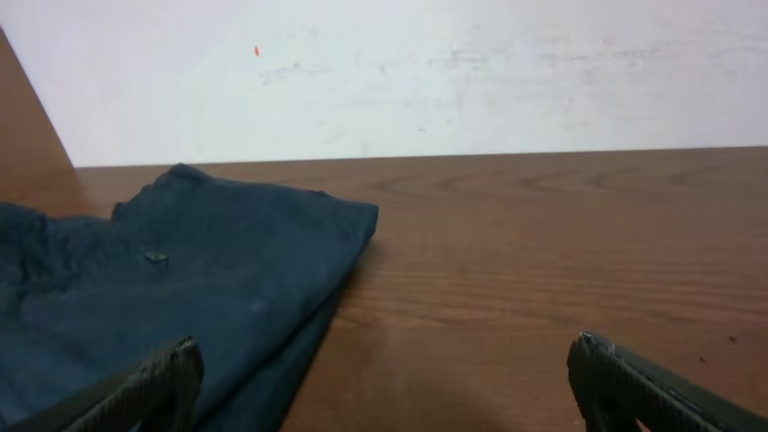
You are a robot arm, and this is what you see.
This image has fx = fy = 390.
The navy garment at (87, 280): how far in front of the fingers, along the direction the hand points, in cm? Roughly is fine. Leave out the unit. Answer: 21
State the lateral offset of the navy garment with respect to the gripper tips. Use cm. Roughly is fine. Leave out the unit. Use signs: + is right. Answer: -27
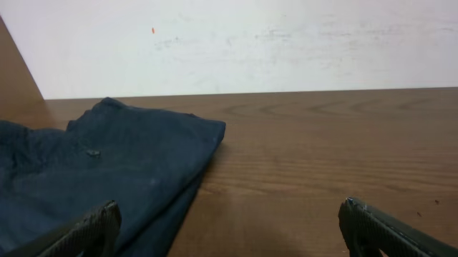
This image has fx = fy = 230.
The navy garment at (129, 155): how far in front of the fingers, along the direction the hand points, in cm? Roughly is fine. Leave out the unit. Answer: 19
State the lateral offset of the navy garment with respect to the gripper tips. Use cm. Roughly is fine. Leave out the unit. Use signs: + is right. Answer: -14
